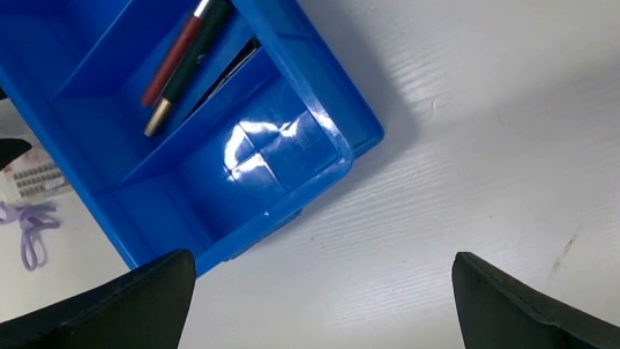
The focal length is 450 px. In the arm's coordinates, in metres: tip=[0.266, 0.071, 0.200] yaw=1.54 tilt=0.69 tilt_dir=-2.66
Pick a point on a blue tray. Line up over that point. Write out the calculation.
Blue tray: pixel (73, 29)
Where the gripper would land: (433, 159)
Error right in the image ≈ -0.310 m
Error up in the image ≈ 0.094 m
Image right, in the arm's axes = (cos(yaw), sin(yaw)) = (cos(1.54), sin(1.54)) = (0.031, 1.000)
Image up, in the arm's axes = (-sin(yaw), cos(yaw)) = (-1.000, 0.031)
Move = error right × image right + error up × image up = -0.310 × (0.031, 1.000) + 0.094 × (-1.000, 0.031) = (-0.104, -0.307) m
Target = tip + move = (0.266, 0.071) + (-0.104, -0.307) = (0.162, -0.236) m
Distance to move = √((-0.104)² + (-0.307)²) = 0.324 m
Lined up to begin with (within 0.02 m)? 0.324 ≥ 0.02, so no
